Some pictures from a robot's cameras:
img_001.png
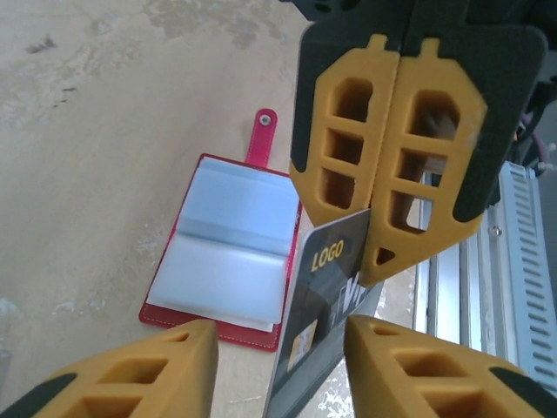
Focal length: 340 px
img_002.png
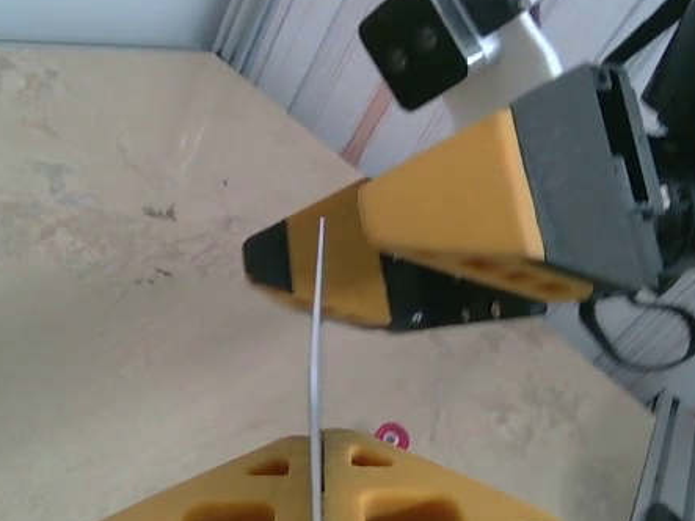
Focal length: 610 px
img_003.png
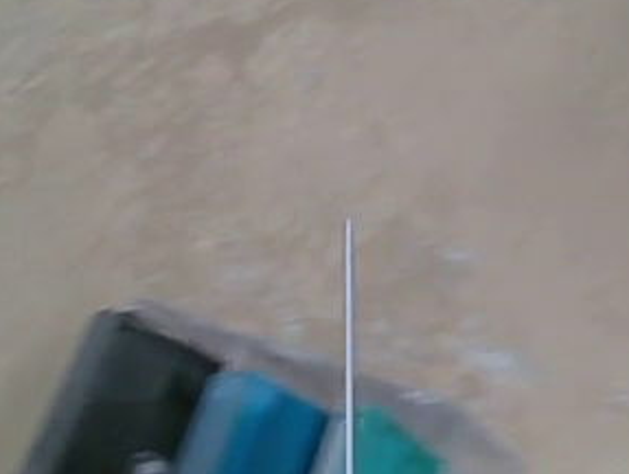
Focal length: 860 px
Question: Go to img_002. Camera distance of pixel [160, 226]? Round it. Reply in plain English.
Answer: That's 49 cm.

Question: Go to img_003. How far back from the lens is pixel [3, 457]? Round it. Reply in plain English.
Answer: Maybe 30 cm.

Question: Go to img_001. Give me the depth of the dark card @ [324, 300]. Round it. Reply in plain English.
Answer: That's 8 cm.

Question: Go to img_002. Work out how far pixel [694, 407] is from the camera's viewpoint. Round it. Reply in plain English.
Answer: 70 cm or so.

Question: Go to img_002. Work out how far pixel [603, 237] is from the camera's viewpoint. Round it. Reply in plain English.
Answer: 15 cm.

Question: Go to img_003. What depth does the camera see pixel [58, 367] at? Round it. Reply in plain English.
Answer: Somewhere near 31 cm.

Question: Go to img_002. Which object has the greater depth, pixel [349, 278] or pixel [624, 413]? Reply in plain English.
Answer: Pixel [624, 413], by depth.

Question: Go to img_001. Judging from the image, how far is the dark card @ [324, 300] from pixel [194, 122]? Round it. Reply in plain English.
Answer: About 30 cm apart.

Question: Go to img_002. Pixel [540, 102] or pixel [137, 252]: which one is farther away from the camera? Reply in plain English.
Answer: Pixel [137, 252] lies farther out.

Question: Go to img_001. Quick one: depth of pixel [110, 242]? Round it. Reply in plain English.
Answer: 27 cm from the camera.

